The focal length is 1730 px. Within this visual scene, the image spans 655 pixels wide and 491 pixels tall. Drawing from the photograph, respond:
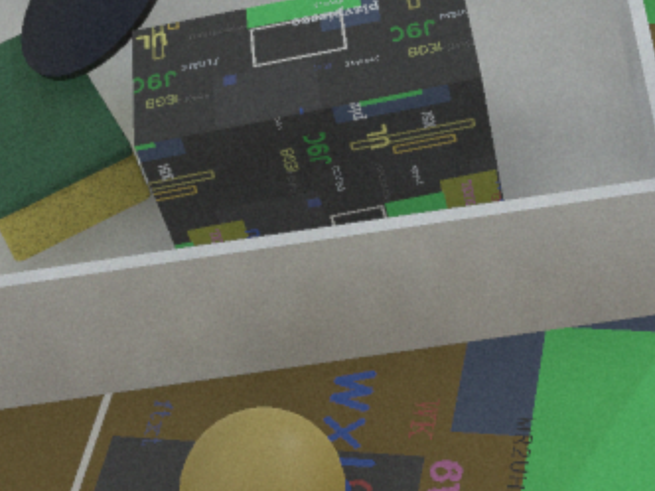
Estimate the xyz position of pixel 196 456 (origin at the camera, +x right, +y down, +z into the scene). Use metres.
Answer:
(-0.046, 0.074, 0.620)

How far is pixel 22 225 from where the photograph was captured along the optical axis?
0.746 metres

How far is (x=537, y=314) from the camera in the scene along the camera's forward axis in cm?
68.1

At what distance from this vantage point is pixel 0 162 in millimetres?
753

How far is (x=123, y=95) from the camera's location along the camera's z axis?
0.817 m

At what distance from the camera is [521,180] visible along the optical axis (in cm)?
73.7

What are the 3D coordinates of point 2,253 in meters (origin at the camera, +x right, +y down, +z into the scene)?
(-0.140, 0.003, 0.767)

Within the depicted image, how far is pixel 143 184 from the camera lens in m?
0.762

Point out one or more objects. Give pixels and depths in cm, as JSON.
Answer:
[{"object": "sponge", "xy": [36, 146], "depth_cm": 75.5}]

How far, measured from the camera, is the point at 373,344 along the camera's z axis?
2.270 ft

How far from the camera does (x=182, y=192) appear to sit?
70.0cm
